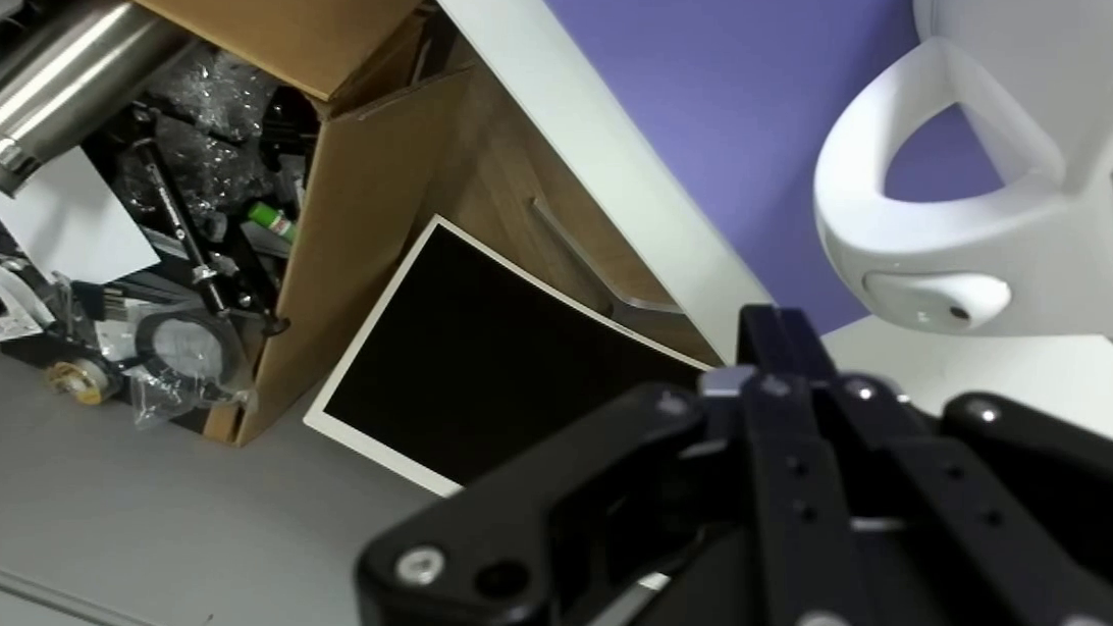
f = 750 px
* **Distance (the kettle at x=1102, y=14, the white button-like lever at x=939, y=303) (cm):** 8
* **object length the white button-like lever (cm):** 4
